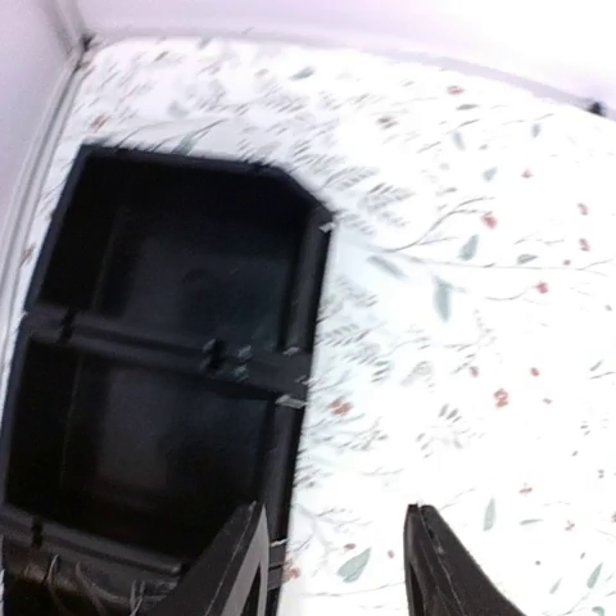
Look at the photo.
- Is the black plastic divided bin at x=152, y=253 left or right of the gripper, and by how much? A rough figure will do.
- left: 5 in
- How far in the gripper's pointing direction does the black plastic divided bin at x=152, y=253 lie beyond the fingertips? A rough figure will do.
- ~9 in
